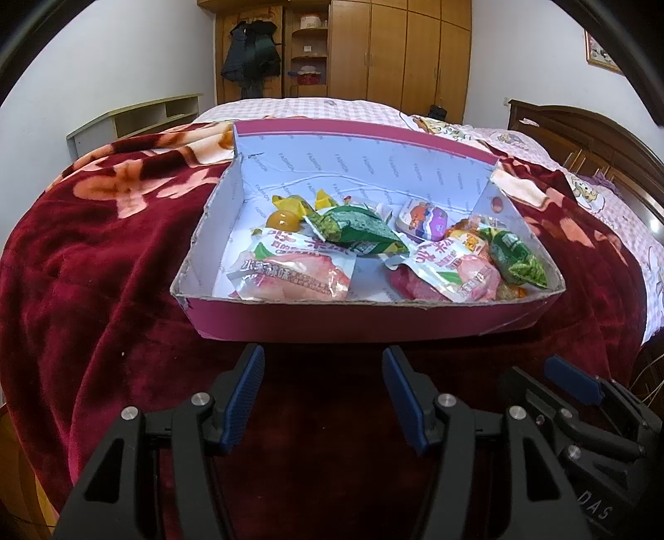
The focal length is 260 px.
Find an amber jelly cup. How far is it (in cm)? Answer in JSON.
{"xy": [282, 219], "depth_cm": 19.5}
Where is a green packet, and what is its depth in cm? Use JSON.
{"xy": [357, 231], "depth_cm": 16.1}
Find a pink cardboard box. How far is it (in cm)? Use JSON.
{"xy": [332, 322], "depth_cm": 13.1}
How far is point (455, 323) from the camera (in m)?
0.139
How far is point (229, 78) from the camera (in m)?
2.231
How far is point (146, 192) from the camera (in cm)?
28.4
